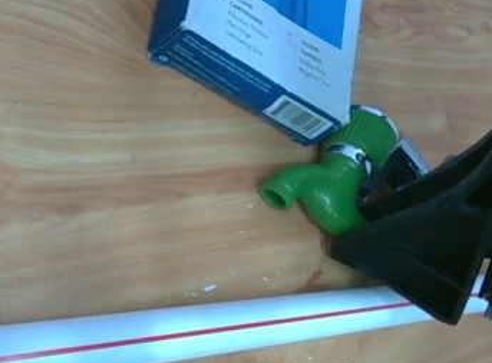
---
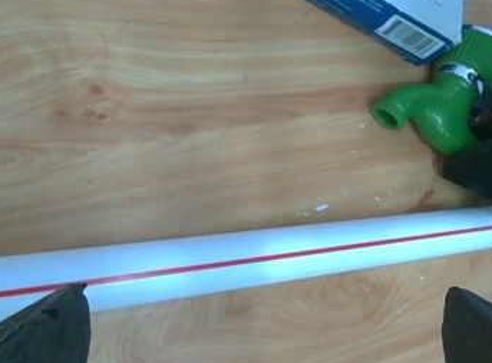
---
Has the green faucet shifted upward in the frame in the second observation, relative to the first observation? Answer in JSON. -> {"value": "yes"}
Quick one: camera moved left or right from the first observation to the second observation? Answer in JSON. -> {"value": "left"}
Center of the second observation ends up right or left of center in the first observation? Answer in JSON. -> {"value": "left"}
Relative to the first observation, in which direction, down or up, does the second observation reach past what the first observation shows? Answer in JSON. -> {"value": "down"}
